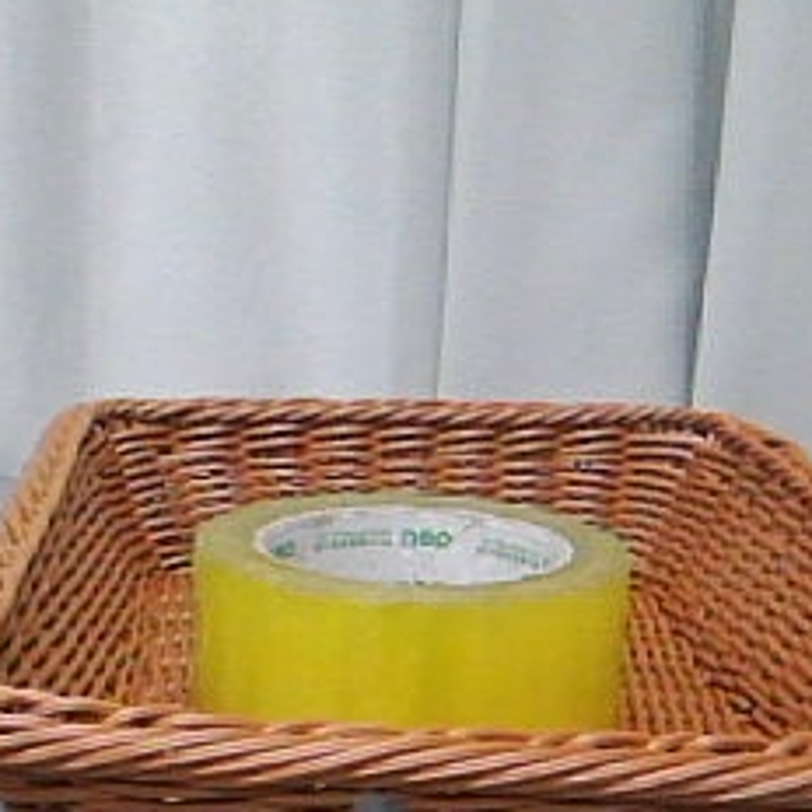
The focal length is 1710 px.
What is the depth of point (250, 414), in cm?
60.2
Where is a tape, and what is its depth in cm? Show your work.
Pixel: (390, 607)
Edges: (196, 603), (623, 614)
Apparent span = √((623 - 196)² + (614 - 603)²) = 427 px
Actual span ≈ 10.3 cm
Distance = focal length × actual span / apparent span = 1710 × 10.3 / 427 = 41.2 cm
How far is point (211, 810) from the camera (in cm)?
29.8
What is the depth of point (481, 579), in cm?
47.3
